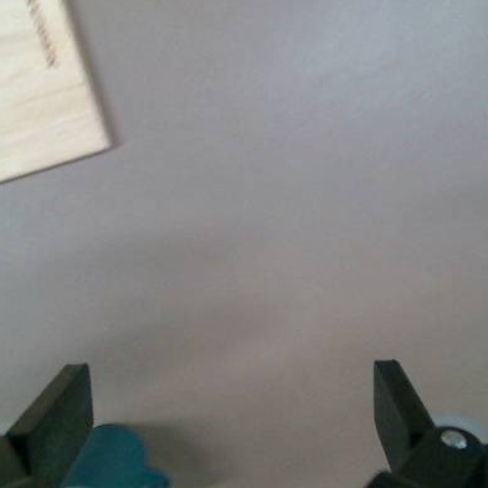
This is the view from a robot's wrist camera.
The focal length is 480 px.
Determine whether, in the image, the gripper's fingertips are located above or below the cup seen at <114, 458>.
above
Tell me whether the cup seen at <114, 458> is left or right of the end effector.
left
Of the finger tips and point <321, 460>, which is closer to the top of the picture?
the finger tips
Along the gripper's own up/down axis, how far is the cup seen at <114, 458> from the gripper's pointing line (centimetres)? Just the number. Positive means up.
-22.3
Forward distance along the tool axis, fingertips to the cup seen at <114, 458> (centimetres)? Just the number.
26.2
